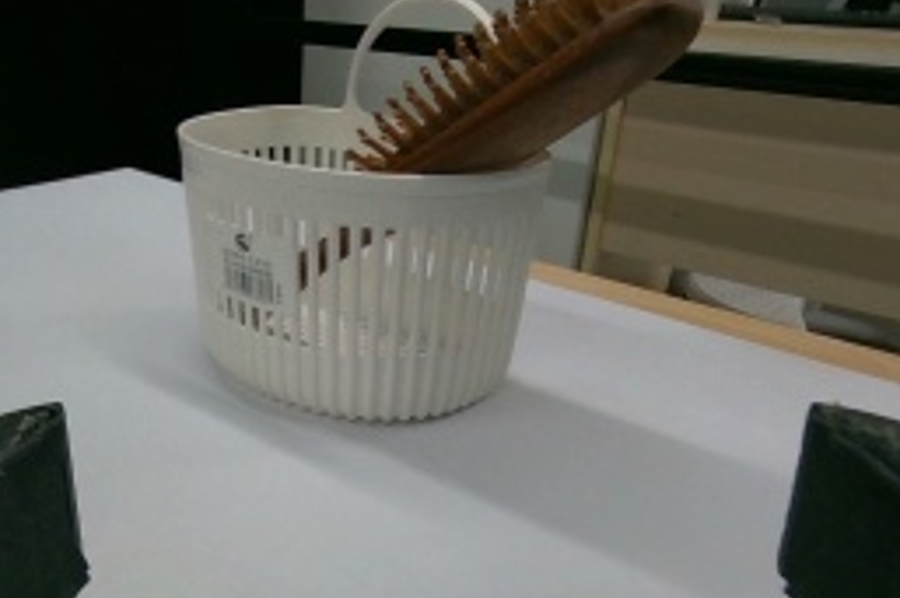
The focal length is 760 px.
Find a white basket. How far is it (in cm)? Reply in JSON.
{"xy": [362, 267], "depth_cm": 27.1}
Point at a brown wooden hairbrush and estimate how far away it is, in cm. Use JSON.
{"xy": [600, 29], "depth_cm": 21.4}
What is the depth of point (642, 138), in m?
1.38
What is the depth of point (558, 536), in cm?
24.5
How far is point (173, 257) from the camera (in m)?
0.48
